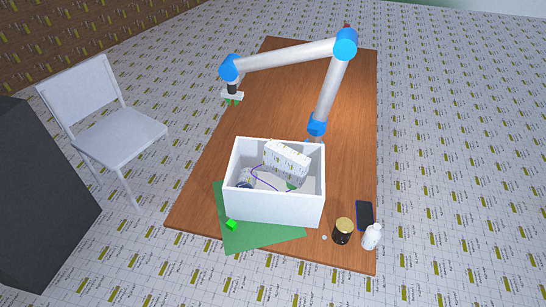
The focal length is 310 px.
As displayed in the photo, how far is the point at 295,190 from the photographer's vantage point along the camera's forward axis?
1456mm

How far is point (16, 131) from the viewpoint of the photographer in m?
1.374

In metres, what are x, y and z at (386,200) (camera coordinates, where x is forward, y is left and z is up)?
(2.172, -0.804, -0.331)

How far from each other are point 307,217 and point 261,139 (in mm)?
402

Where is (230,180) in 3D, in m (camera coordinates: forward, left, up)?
(1.283, 0.178, -0.114)

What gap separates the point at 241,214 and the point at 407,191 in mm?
1447

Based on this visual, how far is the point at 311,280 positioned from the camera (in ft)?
5.812

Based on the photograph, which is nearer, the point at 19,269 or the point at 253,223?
the point at 253,223

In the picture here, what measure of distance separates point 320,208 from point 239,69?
0.705 metres

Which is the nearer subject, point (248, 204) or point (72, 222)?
point (248, 204)

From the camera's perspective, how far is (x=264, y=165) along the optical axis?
4.583ft

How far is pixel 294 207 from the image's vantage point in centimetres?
122.7

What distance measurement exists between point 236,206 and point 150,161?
136.5 cm

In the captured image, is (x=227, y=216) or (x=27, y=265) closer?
(x=227, y=216)

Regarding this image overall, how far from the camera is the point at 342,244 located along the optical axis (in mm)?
1267

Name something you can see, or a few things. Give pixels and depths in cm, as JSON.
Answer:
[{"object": "bottle", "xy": [371, 236], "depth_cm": 119.4}, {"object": "jar", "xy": [247, 178], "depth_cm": 135.5}, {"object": "phone", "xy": [364, 214], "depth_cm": 137.1}, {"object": "block", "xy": [231, 225], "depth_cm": 128.6}]

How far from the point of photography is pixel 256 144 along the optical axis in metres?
1.399

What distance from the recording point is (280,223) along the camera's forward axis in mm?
1326
